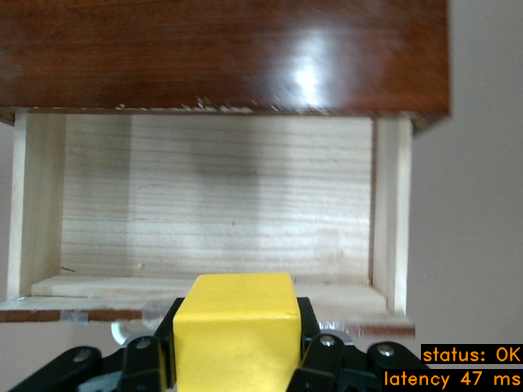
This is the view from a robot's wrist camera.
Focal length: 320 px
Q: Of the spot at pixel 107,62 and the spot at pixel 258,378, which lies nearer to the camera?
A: spot at pixel 258,378
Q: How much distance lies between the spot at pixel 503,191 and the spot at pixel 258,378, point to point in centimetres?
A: 43.7
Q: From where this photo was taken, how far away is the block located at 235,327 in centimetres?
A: 12.1
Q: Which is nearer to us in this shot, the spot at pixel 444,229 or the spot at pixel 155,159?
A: spot at pixel 155,159
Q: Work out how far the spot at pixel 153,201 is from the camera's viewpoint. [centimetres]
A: 30.6
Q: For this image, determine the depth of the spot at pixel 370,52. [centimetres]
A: 22.0
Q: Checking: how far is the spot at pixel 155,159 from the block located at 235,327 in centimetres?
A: 22.7
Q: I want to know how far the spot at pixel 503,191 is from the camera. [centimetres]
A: 41.1
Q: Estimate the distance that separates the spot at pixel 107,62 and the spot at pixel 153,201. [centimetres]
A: 13.1
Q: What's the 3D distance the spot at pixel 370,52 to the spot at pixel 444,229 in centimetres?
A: 28.4
